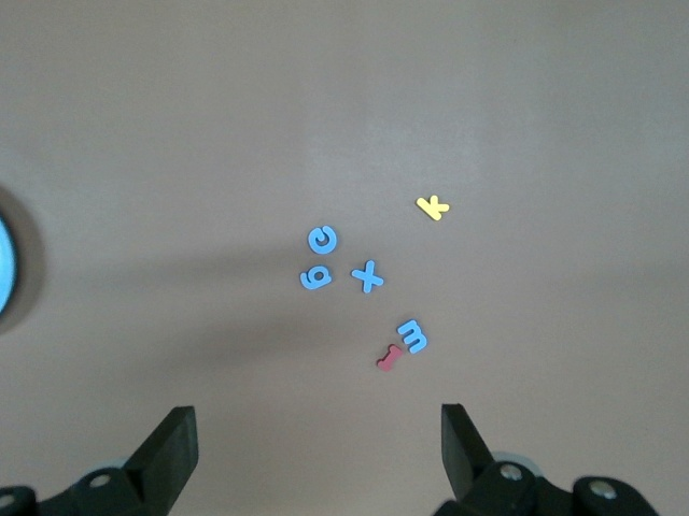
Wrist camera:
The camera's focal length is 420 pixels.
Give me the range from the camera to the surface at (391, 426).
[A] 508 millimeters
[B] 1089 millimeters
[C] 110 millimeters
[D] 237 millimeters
[A] 508 millimeters
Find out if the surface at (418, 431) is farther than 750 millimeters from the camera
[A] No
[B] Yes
[A] No
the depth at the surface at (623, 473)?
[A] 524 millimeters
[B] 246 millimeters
[A] 524 millimeters
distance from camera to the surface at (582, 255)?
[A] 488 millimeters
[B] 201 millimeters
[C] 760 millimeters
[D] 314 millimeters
[A] 488 millimeters
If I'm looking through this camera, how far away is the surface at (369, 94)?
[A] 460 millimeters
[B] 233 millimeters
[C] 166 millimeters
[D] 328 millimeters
[A] 460 millimeters
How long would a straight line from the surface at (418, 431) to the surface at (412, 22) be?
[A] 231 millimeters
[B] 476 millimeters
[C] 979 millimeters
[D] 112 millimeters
[B] 476 millimeters
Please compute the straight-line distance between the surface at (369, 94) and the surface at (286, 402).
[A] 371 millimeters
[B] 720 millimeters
[A] 371 millimeters
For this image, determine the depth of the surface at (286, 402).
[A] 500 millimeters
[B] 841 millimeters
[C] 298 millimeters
[A] 500 millimeters
